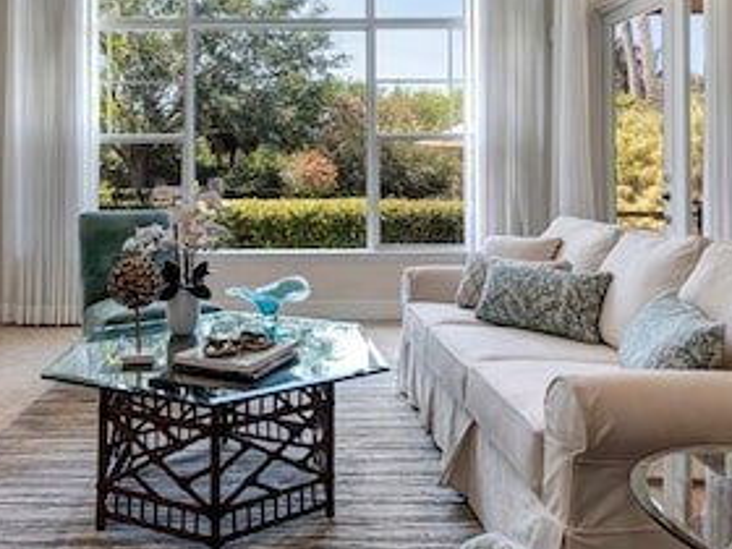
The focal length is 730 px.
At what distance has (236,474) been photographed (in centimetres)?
274

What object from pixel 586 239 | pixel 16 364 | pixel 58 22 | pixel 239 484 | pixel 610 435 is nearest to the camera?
pixel 610 435

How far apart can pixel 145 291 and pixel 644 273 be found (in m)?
1.78

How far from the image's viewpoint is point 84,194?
17.0ft

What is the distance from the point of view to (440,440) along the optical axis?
2968mm

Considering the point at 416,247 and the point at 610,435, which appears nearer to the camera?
the point at 610,435

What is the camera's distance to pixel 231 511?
90.9 inches

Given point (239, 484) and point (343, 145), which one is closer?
point (239, 484)

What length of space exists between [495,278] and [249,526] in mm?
1447

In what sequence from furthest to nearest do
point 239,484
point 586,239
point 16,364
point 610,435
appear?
point 16,364 > point 586,239 > point 239,484 > point 610,435

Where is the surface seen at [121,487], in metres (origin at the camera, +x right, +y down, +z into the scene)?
(-0.85, 0.71, 2.57)

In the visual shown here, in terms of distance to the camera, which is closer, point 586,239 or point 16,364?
point 586,239

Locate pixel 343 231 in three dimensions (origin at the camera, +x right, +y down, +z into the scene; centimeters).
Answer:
(-19, -36, 568)

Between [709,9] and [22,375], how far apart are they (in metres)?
3.91

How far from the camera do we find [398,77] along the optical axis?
5.57m

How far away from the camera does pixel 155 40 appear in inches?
209

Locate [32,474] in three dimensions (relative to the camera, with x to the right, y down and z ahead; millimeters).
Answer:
(-1247, 729, 2745)

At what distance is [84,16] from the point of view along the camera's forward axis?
499 centimetres

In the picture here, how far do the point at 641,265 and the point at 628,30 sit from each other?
2593 mm

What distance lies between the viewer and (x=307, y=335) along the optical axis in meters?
2.89

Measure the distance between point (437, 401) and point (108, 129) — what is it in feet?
11.8

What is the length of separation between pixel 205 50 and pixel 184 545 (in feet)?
13.2

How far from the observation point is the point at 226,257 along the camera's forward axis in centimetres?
543
